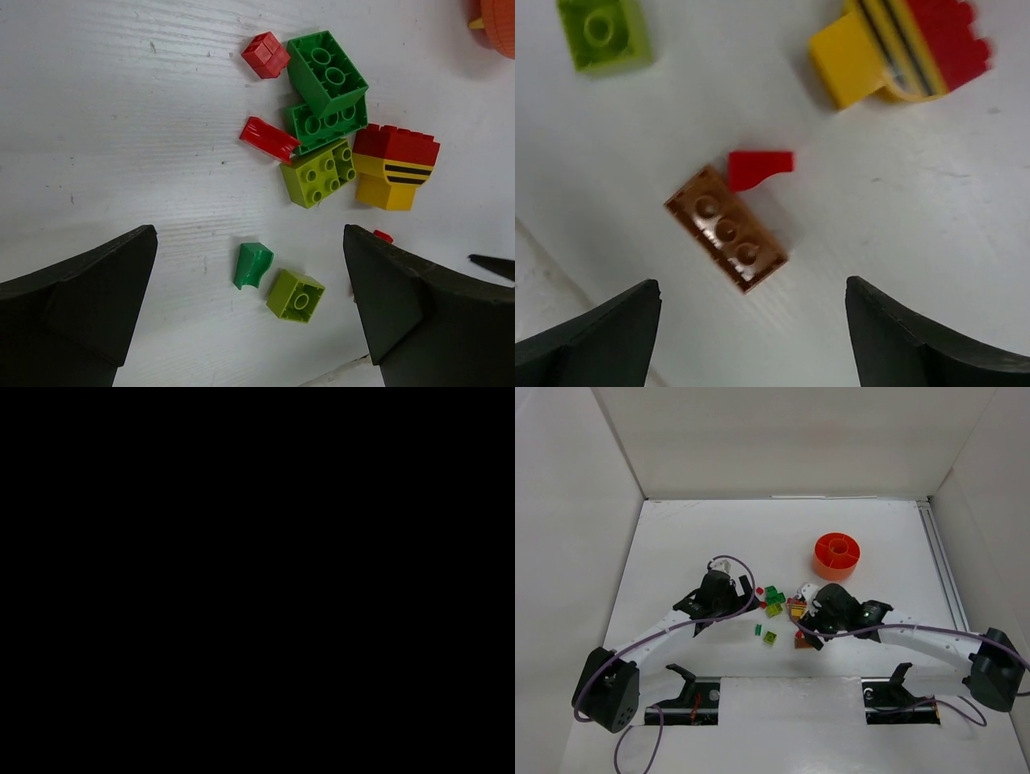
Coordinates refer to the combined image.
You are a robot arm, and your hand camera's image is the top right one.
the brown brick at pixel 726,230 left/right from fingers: Left: 1.5 centimetres.
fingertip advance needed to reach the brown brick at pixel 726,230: 5.2 centimetres.
